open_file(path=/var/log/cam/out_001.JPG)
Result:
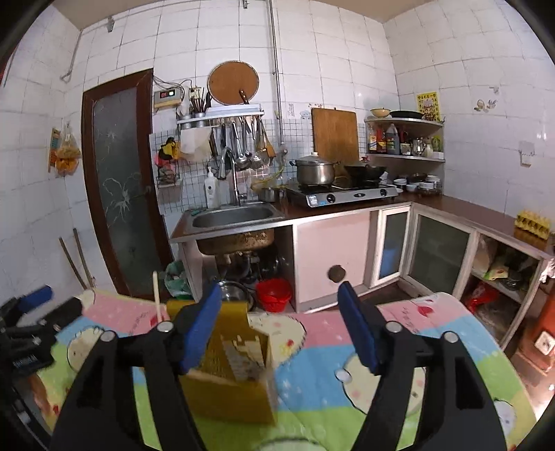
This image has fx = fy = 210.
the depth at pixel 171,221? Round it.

Roughly 1.4 m.

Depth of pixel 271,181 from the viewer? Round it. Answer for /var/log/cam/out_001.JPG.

About 1.5 m.

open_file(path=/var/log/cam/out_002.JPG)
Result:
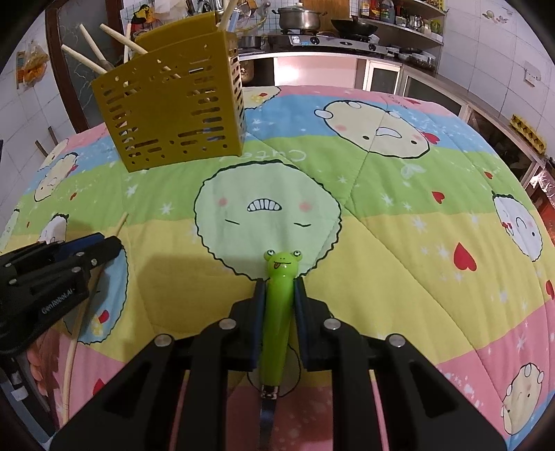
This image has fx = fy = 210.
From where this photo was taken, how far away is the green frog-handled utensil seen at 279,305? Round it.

It's about 0.1 m away.

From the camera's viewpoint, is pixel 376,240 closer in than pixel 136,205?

yes

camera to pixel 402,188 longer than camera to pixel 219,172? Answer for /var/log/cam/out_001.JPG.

yes

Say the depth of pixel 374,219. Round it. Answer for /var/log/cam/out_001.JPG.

The camera is 1.3 m from pixel 374,219.

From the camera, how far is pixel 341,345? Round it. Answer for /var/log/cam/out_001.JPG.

0.3 m or so.

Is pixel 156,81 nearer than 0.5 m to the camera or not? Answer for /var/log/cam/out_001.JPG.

no

